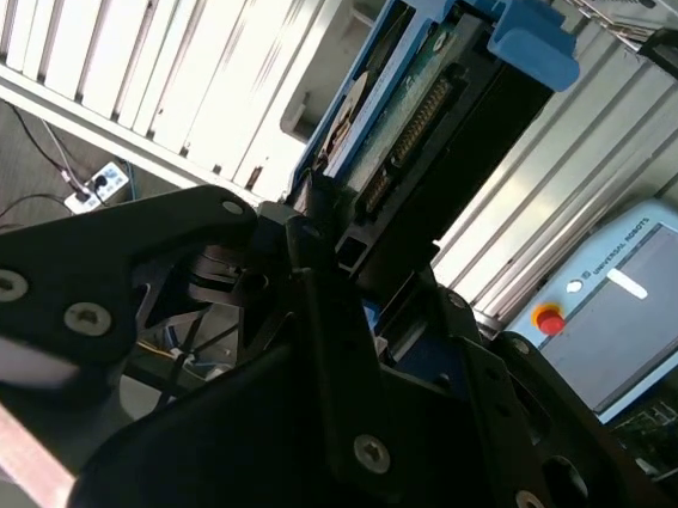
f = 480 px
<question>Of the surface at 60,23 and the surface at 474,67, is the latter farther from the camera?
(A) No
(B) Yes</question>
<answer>A</answer>
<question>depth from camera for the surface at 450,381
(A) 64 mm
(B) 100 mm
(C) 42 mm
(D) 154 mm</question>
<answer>B</answer>
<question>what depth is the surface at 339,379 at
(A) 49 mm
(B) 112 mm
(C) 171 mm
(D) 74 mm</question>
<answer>D</answer>
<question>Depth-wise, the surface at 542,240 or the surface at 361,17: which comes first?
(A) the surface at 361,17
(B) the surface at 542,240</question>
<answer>A</answer>
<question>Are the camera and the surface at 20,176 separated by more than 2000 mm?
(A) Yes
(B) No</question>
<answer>B</answer>
